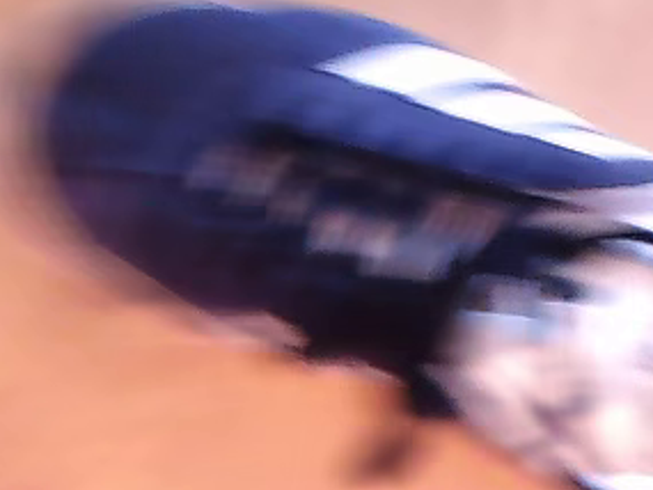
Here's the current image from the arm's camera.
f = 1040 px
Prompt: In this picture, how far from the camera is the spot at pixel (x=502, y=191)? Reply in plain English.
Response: 24.6 centimeters or so.

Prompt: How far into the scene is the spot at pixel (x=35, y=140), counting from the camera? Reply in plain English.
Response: Looks like 30.3 centimeters.

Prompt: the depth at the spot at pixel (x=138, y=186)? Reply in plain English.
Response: I'd estimate 28.4 centimeters.

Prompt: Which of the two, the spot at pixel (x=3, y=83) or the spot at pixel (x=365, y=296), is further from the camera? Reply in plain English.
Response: The spot at pixel (x=3, y=83) is further away.

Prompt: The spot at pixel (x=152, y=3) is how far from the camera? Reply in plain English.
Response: Close to 33.3 centimeters.

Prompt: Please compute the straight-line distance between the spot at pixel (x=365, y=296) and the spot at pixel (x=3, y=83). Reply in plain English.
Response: ~14.5 centimeters

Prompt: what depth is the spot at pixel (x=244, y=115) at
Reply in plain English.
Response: The camera is 27.3 centimeters from the spot at pixel (x=244, y=115).

